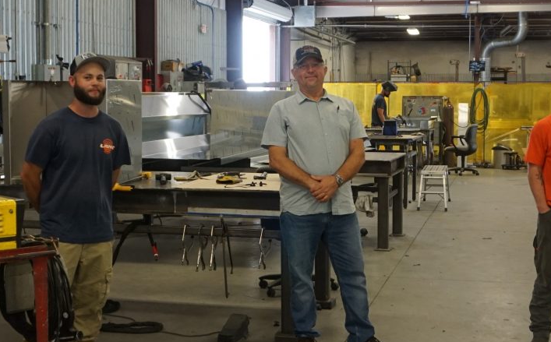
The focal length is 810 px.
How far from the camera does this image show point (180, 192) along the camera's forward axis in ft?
15.8

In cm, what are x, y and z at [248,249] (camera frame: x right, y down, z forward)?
(-25, 72, 741)

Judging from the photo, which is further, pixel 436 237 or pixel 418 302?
pixel 436 237

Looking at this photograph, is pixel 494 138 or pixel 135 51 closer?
pixel 135 51

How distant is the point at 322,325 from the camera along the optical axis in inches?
191

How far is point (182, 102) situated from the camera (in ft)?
32.5

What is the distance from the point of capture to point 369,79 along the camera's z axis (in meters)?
29.0

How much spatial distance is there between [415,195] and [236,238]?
11.7 ft

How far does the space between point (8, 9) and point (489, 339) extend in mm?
6995

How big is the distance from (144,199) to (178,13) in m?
9.56

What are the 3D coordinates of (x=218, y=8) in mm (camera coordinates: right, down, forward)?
(-1092, -3125, 15824)

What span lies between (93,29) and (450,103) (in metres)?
8.20

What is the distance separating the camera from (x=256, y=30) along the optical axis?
19.4 metres

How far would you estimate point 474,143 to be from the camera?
1371cm

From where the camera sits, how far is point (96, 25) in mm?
11266

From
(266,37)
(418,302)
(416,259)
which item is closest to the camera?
(418,302)

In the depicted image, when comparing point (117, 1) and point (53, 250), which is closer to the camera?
point (53, 250)

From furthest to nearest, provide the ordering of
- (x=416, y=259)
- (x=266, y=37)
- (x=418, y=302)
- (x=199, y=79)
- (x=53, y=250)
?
(x=266, y=37), (x=199, y=79), (x=416, y=259), (x=418, y=302), (x=53, y=250)

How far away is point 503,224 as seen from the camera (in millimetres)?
8724

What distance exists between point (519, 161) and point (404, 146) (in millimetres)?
6156

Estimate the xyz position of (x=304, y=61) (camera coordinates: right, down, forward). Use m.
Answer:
(0.14, -0.54, 4.03)

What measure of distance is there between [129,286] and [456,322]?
2438 millimetres

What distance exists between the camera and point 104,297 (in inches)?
153
